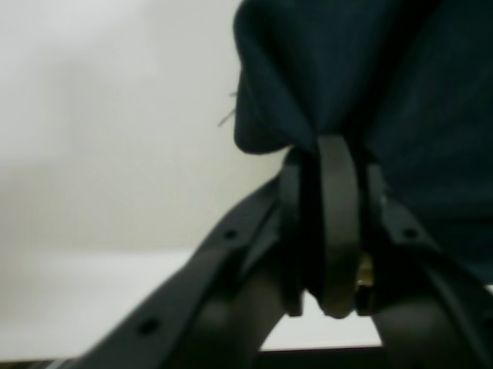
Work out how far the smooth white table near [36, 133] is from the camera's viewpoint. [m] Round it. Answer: ~0.25 m.
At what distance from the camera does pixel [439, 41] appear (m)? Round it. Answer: ~0.16 m.
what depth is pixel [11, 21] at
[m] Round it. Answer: ~0.24 m.
